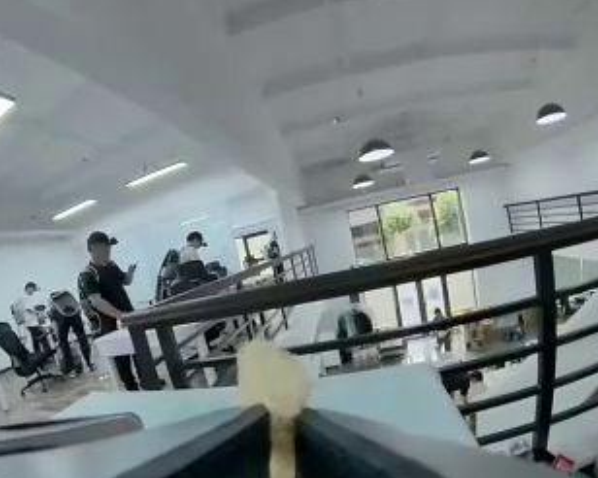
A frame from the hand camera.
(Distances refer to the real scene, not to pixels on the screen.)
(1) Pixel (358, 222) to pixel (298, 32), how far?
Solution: 4.04 m
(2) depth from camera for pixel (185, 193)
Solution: 5.06 m
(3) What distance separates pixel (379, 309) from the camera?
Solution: 6.91 m
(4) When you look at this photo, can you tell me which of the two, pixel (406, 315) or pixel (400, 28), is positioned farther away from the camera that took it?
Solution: pixel (406, 315)
